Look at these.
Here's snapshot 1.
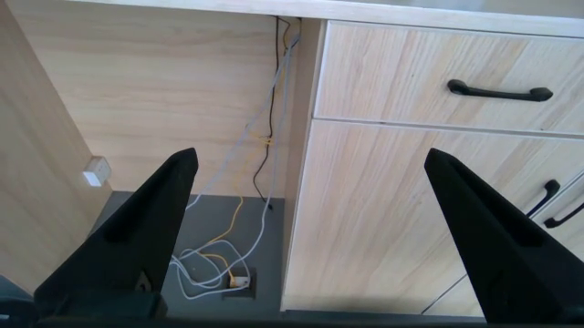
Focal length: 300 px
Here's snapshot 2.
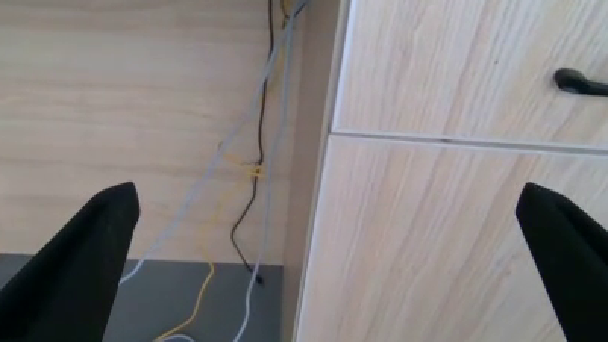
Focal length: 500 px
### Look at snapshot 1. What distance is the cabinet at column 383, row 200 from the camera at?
55.2 cm

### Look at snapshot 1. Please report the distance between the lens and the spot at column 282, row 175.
126.1 cm

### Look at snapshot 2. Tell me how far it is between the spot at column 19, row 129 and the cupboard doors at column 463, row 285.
95.5 cm

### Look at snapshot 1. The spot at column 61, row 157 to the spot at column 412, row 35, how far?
115.6 cm

